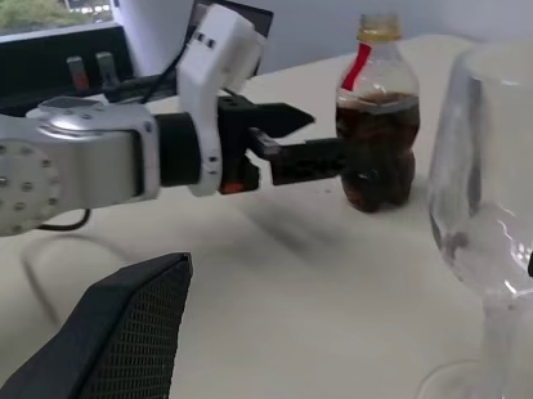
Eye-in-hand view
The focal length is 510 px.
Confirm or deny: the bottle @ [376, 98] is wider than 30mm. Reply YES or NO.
YES
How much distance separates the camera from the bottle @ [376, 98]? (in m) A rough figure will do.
about 0.36m
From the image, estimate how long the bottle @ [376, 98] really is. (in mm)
about 147mm
